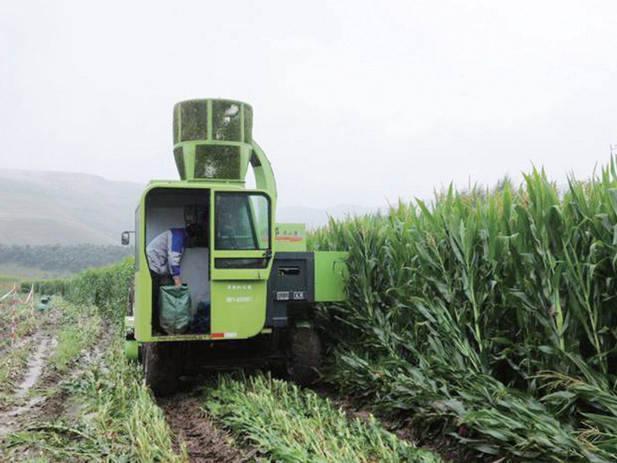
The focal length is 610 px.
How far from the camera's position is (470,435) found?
15.5ft

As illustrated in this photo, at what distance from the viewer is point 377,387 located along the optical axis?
6.43 metres

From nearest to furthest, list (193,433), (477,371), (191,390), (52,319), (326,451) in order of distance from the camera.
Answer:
(326,451) < (477,371) < (193,433) < (191,390) < (52,319)

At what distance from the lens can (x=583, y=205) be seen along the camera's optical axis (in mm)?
4452

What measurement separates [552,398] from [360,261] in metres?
3.61

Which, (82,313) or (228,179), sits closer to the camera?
(228,179)

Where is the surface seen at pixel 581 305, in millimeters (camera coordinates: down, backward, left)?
(529, -4328, -1956)

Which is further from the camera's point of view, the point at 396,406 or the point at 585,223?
the point at 396,406

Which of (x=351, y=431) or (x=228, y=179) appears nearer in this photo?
(x=351, y=431)

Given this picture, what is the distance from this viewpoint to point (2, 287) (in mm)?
53918

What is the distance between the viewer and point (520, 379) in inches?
198

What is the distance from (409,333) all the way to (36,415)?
441 cm

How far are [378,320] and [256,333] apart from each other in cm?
144

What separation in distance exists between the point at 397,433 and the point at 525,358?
1.38 m

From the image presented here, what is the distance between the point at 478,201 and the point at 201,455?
3.36 meters

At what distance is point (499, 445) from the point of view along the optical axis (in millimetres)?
4347

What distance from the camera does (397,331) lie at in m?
6.69

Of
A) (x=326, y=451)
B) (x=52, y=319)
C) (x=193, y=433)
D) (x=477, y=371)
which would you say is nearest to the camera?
(x=326, y=451)

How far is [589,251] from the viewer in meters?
4.41

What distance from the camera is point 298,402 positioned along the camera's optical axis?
6.26 metres

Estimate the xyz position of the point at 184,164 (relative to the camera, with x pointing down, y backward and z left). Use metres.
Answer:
(-0.99, -9.05, 1.83)

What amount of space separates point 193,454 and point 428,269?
2.76m

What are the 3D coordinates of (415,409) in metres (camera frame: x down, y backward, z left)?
(1.62, -5.52, -0.97)
